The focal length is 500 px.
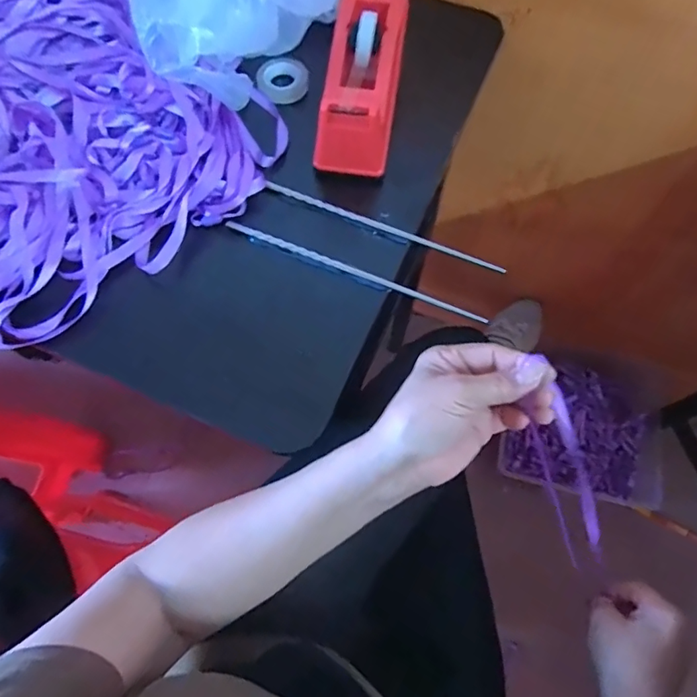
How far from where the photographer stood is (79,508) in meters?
1.04

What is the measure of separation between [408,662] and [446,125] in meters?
0.59

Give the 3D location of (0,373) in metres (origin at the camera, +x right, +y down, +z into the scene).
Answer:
(-0.896, 0.064, 1.282)

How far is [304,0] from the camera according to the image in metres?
0.42

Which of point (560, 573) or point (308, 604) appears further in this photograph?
point (560, 573)

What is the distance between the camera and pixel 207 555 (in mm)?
337

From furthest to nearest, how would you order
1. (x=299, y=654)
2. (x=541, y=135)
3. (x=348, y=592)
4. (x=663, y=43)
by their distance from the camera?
(x=541, y=135) > (x=663, y=43) > (x=348, y=592) > (x=299, y=654)

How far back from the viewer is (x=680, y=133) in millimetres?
604

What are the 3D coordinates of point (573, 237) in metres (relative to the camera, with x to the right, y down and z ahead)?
(0.358, -0.177, 0.795)

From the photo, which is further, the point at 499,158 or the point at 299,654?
the point at 499,158

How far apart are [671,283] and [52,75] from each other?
0.87 m

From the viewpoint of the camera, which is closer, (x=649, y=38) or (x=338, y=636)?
(x=338, y=636)

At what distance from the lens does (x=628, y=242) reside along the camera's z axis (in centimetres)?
76.7

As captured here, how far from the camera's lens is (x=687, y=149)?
621 mm

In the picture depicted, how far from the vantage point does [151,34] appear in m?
0.40

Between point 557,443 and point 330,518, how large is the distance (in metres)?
0.75

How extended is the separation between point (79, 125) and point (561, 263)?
72.0cm

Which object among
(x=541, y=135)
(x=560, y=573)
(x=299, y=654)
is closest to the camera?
(x=299, y=654)

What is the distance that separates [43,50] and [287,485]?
428 millimetres

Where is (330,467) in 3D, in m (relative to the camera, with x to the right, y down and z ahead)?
(-0.012, 0.081, 0.338)

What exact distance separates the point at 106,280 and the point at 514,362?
31.8 centimetres

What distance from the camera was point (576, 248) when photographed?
2.653 feet

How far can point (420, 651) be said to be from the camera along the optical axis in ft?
1.44
